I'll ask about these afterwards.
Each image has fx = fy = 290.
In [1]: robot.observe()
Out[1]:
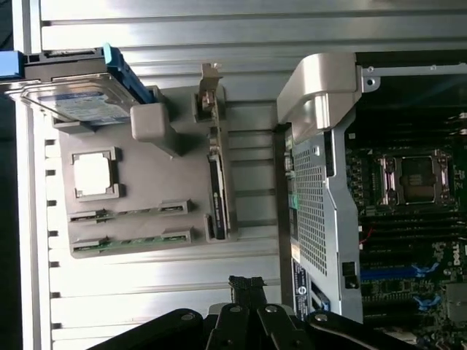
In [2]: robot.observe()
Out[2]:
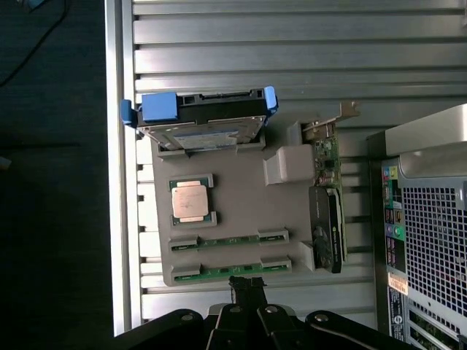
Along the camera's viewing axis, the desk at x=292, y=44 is 39 cm out.
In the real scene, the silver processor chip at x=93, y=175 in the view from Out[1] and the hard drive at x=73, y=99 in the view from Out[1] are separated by 12 cm, point to point.
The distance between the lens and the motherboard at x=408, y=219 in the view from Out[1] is 37 cm.
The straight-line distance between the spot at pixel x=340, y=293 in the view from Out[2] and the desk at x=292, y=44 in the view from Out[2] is 34 cm.
